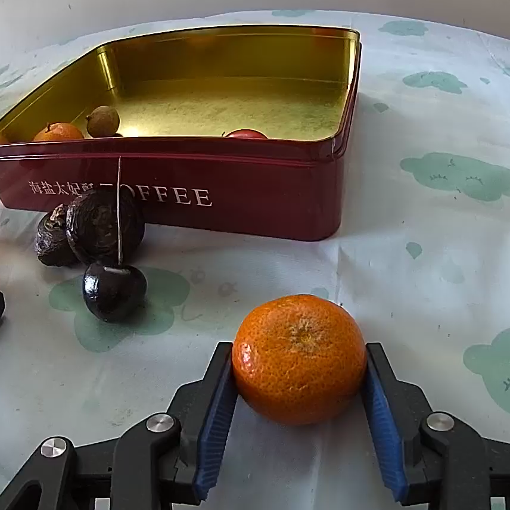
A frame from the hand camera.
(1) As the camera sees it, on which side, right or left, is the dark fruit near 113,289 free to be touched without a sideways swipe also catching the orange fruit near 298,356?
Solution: Left
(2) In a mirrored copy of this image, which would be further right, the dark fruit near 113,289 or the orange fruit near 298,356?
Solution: The dark fruit
